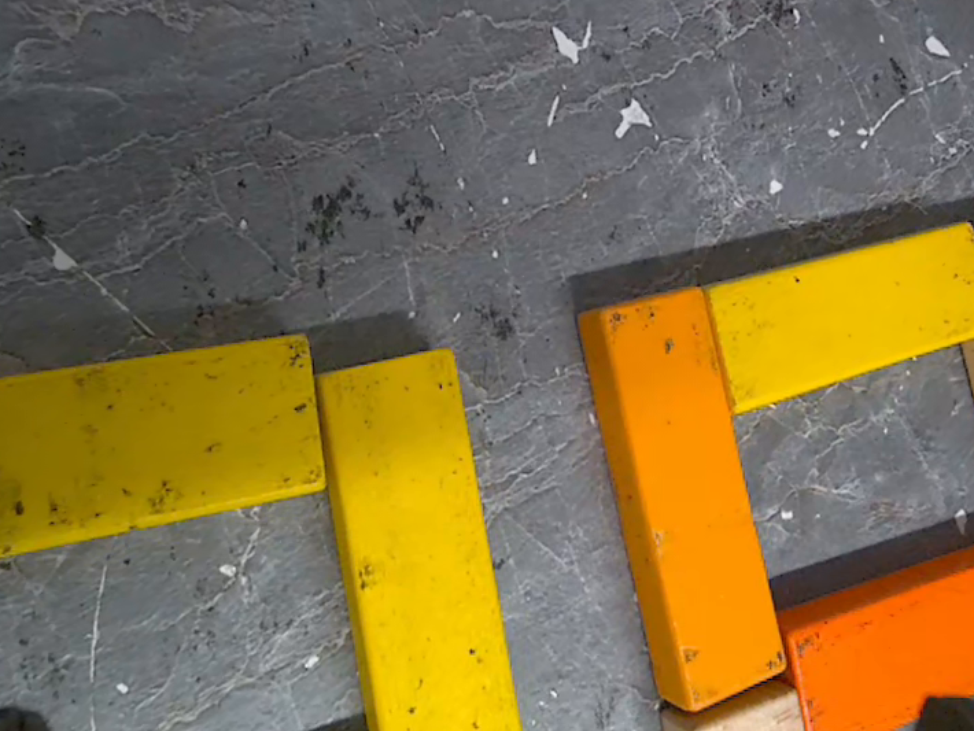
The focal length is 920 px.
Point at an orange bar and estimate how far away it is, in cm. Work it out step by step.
Position in the image: (666, 420)
Opposite edges: (620, 515), (745, 488)
Span in the image = √((745 − 620)² + (515 − 488)²) = 128 px
Real span ≈ 3.1 cm
Distance = focal length × real span / span in the image = 920 × 3.1 / 128 = 22.3 cm
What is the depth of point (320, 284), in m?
0.204
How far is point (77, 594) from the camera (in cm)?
17.9
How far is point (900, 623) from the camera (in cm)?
22.9
